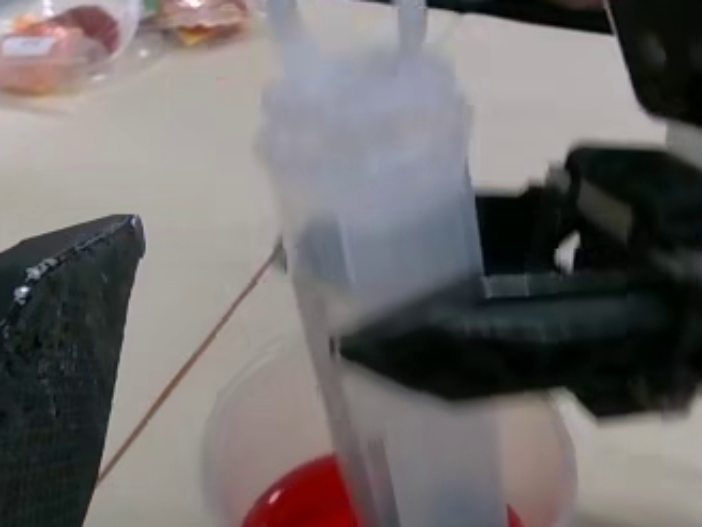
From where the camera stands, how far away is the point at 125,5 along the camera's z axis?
628 millimetres

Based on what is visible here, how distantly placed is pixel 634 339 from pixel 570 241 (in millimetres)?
50

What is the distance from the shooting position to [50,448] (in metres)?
0.08

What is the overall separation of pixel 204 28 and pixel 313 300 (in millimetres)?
540

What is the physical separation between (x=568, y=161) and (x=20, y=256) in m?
0.15

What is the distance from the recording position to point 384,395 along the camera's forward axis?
6.88 inches

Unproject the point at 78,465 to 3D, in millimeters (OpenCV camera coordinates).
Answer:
(-26, 19, 83)

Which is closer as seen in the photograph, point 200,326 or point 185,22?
point 200,326

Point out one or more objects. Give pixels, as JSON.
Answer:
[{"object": "ring-ended plunger", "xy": [334, 7]}]

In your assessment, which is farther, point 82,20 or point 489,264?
point 82,20

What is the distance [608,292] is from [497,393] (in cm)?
3.1

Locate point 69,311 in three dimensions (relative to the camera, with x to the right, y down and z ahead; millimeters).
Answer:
(-27, 5, 83)

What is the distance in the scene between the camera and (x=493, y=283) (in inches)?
6.54

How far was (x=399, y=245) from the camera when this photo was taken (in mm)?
158

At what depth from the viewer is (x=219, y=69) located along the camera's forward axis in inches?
24.90

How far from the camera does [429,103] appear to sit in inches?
6.09

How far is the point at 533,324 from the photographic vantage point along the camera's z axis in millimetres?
160

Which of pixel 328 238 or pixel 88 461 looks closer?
pixel 88 461
